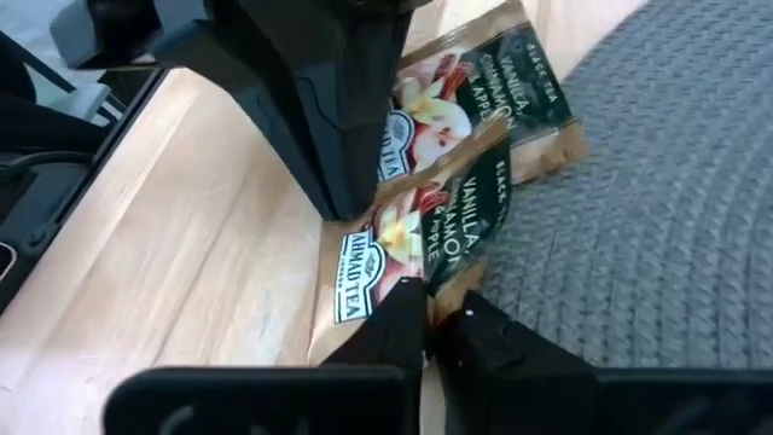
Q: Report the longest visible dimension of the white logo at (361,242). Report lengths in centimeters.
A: 3 centimeters
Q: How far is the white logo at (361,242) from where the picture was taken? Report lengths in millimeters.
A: 127 millimeters
